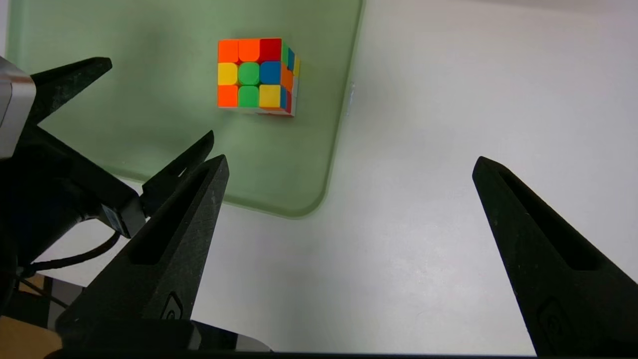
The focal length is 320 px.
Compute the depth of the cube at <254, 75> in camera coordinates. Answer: About 26.4 centimeters
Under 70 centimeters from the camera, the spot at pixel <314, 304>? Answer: Yes
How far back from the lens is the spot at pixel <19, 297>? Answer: About 53.7 centimeters
